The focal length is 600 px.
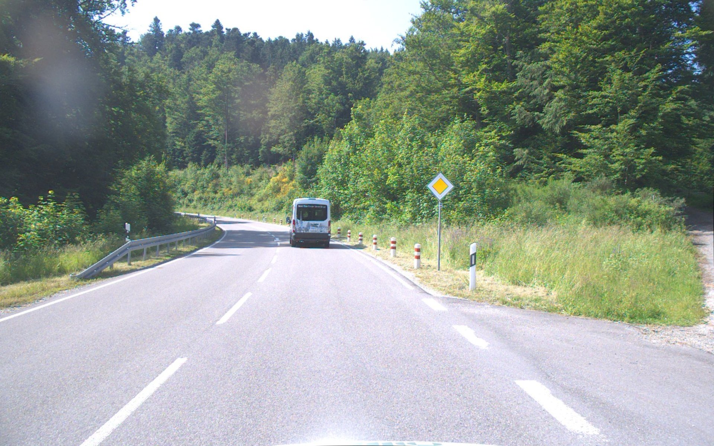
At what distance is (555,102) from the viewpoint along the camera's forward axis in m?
38.1

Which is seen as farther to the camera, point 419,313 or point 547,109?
point 547,109

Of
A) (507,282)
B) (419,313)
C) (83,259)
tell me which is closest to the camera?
(419,313)

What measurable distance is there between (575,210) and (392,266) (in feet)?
39.2

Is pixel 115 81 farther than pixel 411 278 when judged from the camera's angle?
Yes

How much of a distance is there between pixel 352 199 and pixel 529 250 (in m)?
35.9

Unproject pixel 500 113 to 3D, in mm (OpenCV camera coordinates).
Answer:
(10132, -7433, 44190)

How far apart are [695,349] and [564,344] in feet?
6.18

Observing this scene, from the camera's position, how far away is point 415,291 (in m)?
12.6

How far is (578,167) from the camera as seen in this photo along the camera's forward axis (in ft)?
111

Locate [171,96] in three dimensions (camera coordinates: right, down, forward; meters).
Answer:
(-18.30, -11.16, 57.33)

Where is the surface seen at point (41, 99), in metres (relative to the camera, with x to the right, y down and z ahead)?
(-22.52, -8.04, 42.02)

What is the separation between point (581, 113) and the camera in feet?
122

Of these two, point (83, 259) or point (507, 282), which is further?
point (83, 259)

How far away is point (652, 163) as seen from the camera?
3128 centimetres

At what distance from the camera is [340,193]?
6348 centimetres

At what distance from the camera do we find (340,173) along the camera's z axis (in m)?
56.8

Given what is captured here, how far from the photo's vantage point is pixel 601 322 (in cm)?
993

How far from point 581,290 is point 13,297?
1126 cm

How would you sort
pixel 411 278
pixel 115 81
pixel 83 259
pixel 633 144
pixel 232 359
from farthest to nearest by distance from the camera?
1. pixel 115 81
2. pixel 633 144
3. pixel 83 259
4. pixel 411 278
5. pixel 232 359

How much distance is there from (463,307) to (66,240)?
1604cm

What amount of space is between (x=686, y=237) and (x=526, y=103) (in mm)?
23845

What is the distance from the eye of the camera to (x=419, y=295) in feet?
39.4
